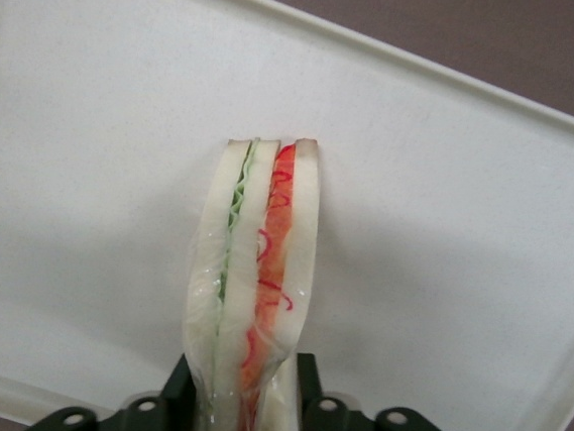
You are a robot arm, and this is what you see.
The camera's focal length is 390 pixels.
Input: Which way is the tray at column 74, row 151 from the hand, and how far along each of the hand's axes? Reply in plain English.
Output: 0.096 meters left, 0.094 meters up and 0.059 meters forward, relative to the hand.
Input: How much should the hand move in the plane perpendicular to the gripper's axis to point right at the sandwich at column 255, row 293? Reply in plain English.
Output: The move is 0.004 meters right and 0.039 meters up.
Input: Estimate how far from the lens the sandwich at column 255, row 293 is. Reply in plain English.
Output: It's roughly 0.140 meters from the lens.
